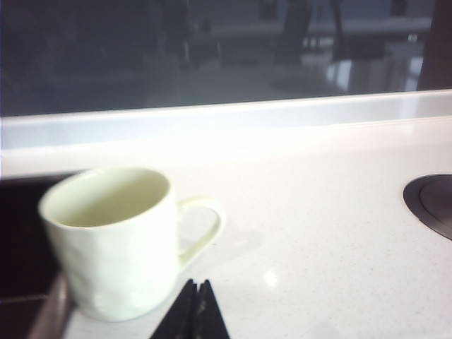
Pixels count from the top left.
Question: Seen by the camera, which item is not farther right, the dark round inset at (x=432, y=201) or the mug at (x=116, y=241)?
Answer: The mug.

Question: Which statement about distance from the camera is true: the dark round inset at (x=432, y=201) is nearer or the mug at (x=116, y=241) is nearer?
Answer: The mug is nearer.

Question: From the viewpoint of someone looking back toward the camera, is the mug at (x=116, y=241) left of the dark round inset at (x=432, y=201)?
Answer: No.

